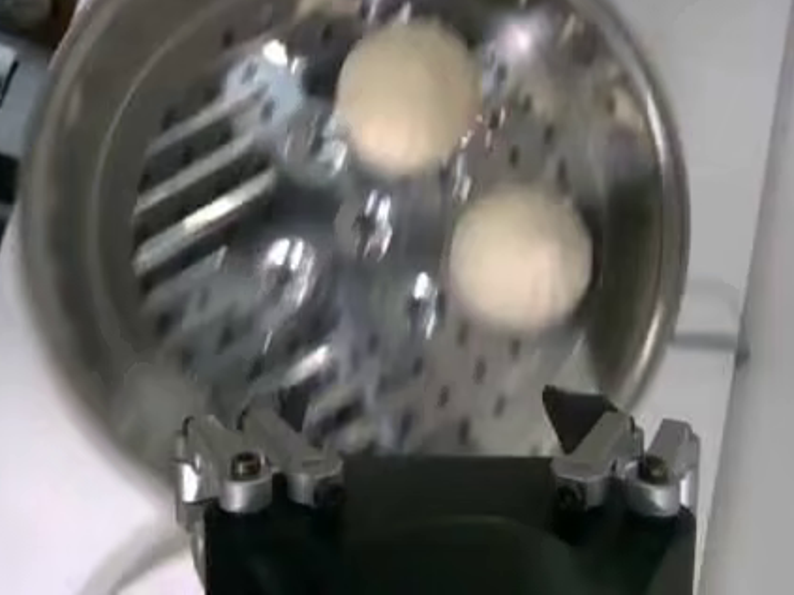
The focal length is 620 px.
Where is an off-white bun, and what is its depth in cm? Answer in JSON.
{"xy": [412, 74], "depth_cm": 30.8}
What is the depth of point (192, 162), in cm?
32.7
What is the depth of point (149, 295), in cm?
31.7
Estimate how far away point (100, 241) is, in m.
0.31
